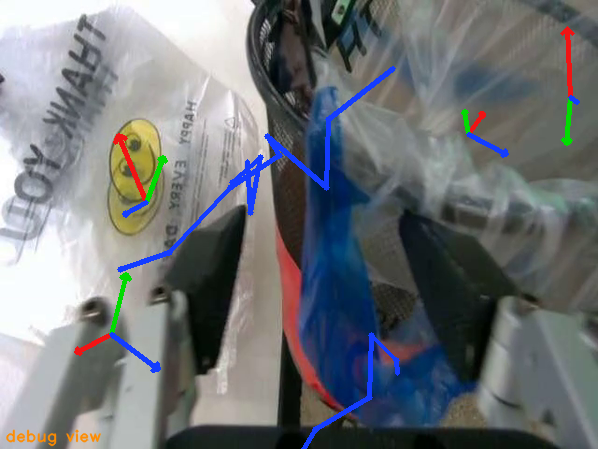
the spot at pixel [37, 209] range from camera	30.5 cm
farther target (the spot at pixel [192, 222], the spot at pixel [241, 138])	the spot at pixel [241, 138]
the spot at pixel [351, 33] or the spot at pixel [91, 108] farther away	the spot at pixel [91, 108]
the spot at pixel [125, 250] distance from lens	34.6 cm
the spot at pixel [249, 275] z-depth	42.0 cm
